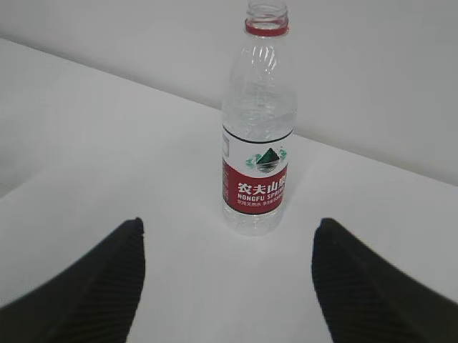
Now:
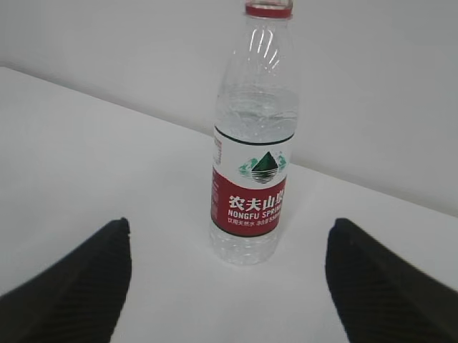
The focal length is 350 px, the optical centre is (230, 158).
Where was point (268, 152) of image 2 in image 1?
[270, 148]
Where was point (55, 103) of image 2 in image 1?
[69, 80]
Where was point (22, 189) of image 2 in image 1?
[56, 172]
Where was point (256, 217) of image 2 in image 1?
[262, 199]
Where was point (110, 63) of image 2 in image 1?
[117, 39]
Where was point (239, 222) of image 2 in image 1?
[247, 203]
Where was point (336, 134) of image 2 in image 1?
[336, 107]
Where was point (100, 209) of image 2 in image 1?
[126, 188]
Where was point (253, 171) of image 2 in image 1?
[258, 163]
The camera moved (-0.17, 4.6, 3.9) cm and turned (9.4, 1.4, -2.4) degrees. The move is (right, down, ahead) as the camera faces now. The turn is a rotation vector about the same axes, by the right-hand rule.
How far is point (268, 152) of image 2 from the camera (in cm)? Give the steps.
Match in image 1: (270, 148)
Lens distortion: small
Without the rotation = (270, 148) rotated by (-9.4, -1.4, 2.4) degrees = (261, 207)
Disparity in y = 207 - 152 = 55 px
Pixels from centre = 207 - 158 = 49 px
Depth = (focal length × move down - pixels from centre × move ahead) / disparity = (350 × 4.6 - 49 × 3.9) / 55 = (1610 - 191.1) / 55 = 1418.9 / 55 = 25.8 cm
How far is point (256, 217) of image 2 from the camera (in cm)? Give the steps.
Match in image 1: (262, 199)
Lens distortion: small
Without the rotation = (262, 199) rotated by (-9.4, -1.4, 2.4) degrees = (251, 260)
Disparity in y = 260 - 217 = 43 px
Pixels from centre = 260 - 158 = 102 px
Depth = (focal length × move down - pixels from centre × move ahead) / disparity = (350 × 4.6 - 102 × 3.9) / 43 = (1610 - 397.8) / 43 = 1212.2 / 43 = 28.2 cm
